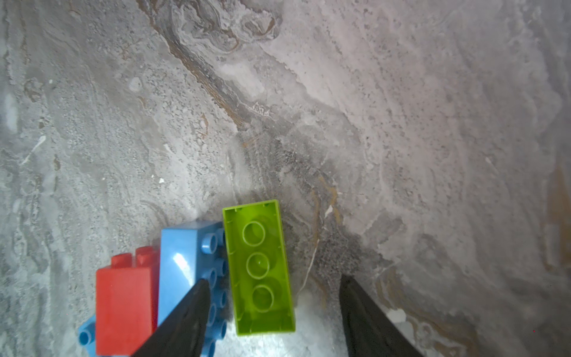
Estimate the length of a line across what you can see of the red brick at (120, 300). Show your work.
Actual size ~ 3.3 cm
Opposite edges: (95, 300), (158, 300)
Size in the image = 158 - 95 = 63 px
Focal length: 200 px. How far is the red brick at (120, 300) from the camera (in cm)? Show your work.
Depth = focal length * actual size / size in the image = 200 * 3.3 / 63 = 10.5 cm
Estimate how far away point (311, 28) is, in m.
0.129
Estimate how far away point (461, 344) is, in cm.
10.3
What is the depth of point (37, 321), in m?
0.141
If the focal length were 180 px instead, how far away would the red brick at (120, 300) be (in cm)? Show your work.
Depth = focal length * actual size / size in the image = 180 * 3.3 / 63 = 9.4 cm
